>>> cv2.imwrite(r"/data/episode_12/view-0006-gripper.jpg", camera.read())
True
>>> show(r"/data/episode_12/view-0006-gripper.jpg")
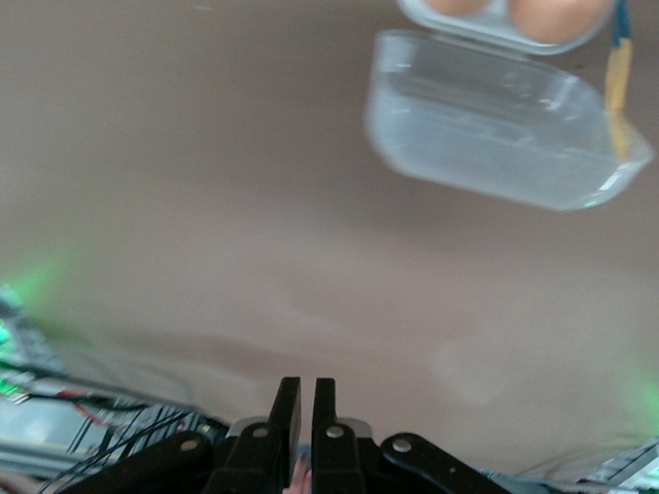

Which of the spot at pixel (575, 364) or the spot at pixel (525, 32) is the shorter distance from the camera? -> That would be the spot at pixel (525, 32).
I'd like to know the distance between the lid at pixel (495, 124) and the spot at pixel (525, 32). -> I get 0.059 m.
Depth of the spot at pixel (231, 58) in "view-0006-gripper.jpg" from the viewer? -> I'd say 0.253 m.
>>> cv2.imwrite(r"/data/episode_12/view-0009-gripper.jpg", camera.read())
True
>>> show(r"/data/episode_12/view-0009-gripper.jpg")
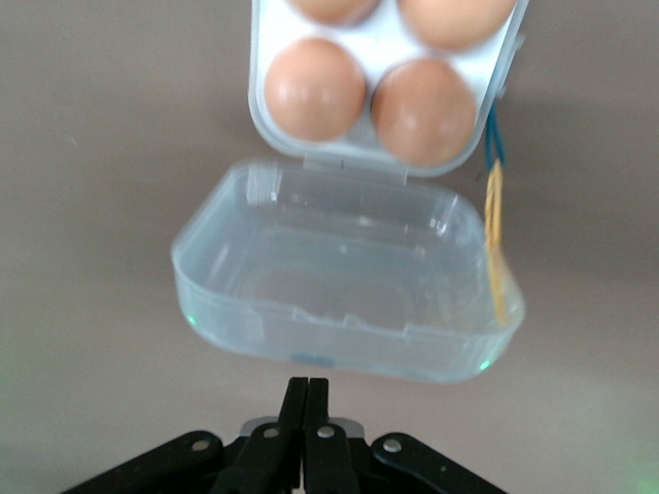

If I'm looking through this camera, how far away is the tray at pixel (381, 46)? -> The depth is 0.162 m.
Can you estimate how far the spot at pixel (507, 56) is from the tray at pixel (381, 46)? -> They're about 0.052 m apart.
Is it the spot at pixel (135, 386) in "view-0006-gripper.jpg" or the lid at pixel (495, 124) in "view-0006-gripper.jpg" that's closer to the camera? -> Looks like the lid at pixel (495, 124) in "view-0006-gripper.jpg".
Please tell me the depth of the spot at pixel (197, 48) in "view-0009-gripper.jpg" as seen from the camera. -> The spot at pixel (197, 48) in "view-0009-gripper.jpg" sits about 0.194 m away.
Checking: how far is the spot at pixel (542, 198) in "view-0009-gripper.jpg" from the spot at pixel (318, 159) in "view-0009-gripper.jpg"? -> roughly 0.130 m
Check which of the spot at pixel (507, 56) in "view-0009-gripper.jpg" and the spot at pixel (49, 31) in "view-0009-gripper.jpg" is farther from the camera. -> I think the spot at pixel (49, 31) in "view-0009-gripper.jpg".
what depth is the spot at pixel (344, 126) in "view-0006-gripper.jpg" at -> Estimated at 0.276 m.
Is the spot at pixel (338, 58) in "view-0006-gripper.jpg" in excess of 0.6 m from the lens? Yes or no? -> no
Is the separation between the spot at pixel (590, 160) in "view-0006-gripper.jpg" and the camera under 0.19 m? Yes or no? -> no
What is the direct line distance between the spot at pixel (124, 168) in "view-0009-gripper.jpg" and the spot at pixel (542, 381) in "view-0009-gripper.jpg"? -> About 0.329 m, straight-line.
